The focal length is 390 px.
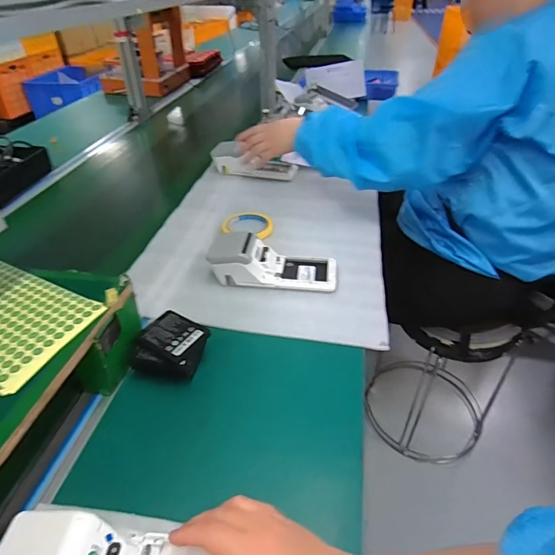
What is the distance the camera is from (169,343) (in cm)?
47.9

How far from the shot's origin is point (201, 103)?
7.697ft

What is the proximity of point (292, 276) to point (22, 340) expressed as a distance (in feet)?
1.234

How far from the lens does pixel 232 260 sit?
1.977 ft

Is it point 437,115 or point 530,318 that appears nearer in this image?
point 437,115

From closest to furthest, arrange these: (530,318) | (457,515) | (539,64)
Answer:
(539,64)
(530,318)
(457,515)

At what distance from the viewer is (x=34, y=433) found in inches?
17.51

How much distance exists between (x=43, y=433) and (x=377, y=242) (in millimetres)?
580

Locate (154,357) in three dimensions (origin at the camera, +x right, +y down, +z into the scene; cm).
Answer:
(-14.6, 9.6, 46.9)

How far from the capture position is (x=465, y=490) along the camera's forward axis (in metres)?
1.182

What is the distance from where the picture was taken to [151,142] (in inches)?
52.72

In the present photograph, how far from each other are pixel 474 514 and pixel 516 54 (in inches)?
46.92

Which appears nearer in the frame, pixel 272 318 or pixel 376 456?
pixel 272 318

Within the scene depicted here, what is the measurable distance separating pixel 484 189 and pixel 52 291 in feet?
2.340

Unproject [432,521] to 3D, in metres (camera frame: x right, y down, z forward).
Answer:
(0.463, 0.729, 1.178)

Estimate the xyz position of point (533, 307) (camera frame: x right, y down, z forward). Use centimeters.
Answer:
(53.5, 6.2, 82.4)

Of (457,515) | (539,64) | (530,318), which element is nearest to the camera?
(539,64)

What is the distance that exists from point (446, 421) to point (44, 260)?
124.1 cm

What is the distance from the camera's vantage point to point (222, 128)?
2451mm

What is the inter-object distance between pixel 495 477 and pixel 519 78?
109.3cm

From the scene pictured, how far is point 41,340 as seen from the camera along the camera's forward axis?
0.404 meters

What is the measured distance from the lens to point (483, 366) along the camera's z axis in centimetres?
144.3
